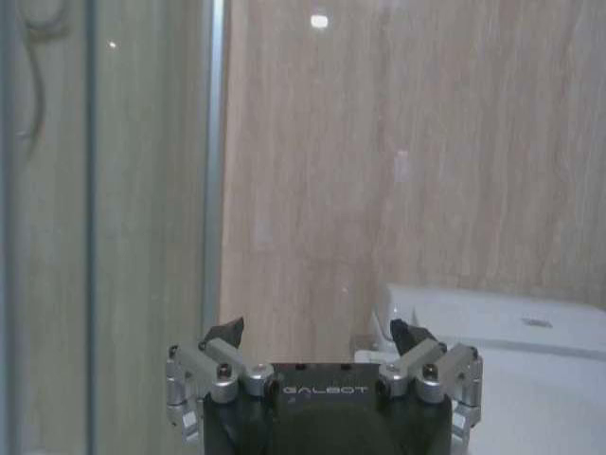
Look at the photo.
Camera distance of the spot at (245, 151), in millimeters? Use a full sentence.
The spot at (245, 151) sits 747 mm from the camera.
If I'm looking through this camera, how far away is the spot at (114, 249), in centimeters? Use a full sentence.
From the viewpoint of this photo, the spot at (114, 249) is 73.5 cm away.
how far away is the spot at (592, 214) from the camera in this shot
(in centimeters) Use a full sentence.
The spot at (592, 214) lies at roughly 69.2 cm from the camera.
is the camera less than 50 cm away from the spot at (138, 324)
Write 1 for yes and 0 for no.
0
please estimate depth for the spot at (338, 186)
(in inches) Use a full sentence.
The depth of the spot at (338, 186) is 27.9 in.
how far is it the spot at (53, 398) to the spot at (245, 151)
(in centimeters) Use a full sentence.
Between the spot at (53, 398) and the spot at (245, 151), the distance is 66.1 cm.
